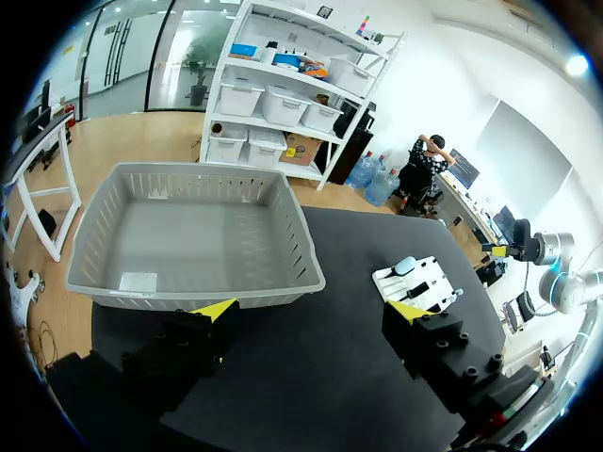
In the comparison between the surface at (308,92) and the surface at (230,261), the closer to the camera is the surface at (230,261).
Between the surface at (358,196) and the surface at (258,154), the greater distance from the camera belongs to the surface at (358,196).
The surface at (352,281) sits 1.2 feet from the camera.
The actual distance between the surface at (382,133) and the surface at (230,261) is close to 8.0 feet.
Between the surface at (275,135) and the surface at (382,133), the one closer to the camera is the surface at (275,135).
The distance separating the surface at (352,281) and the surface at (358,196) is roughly 6.5 feet.
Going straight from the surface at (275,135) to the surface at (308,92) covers 1.7 feet.
